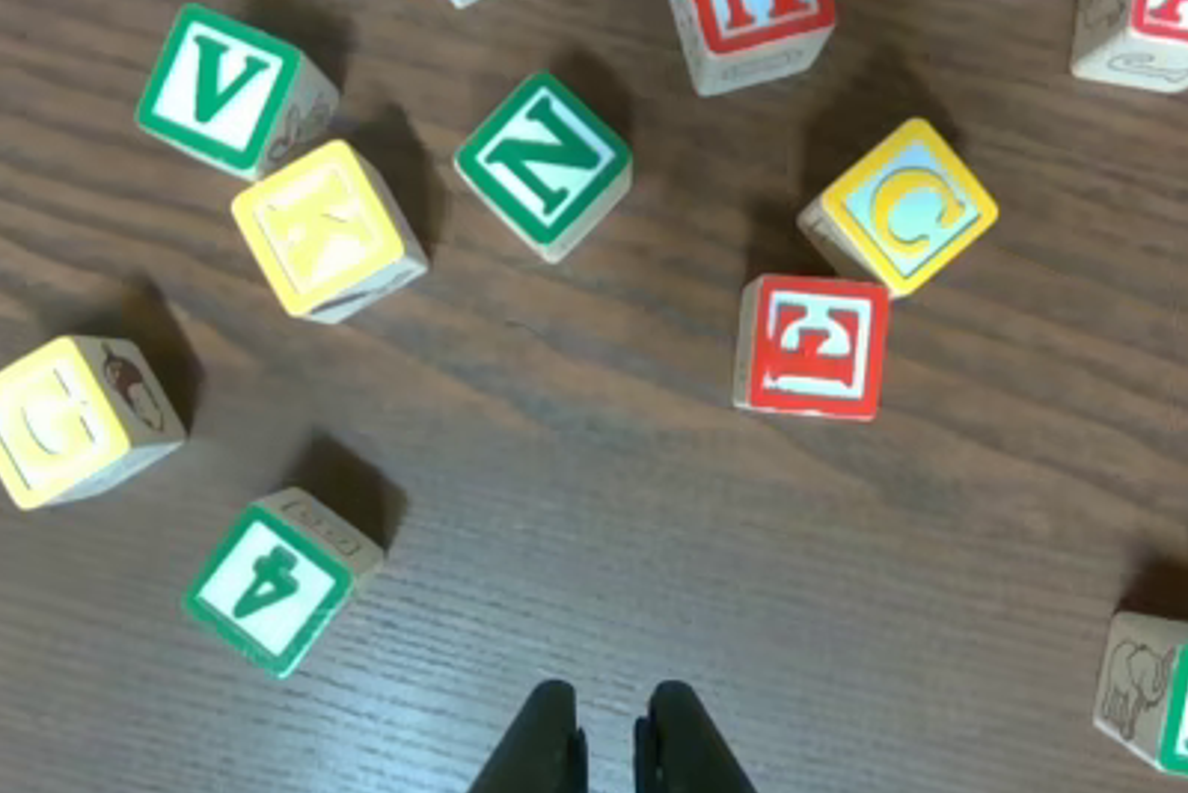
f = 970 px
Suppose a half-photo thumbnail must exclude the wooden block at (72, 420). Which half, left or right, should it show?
Right.
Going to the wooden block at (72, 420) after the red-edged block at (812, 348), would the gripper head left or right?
Left.
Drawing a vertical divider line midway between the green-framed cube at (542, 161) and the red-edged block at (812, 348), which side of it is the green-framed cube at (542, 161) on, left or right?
Left.
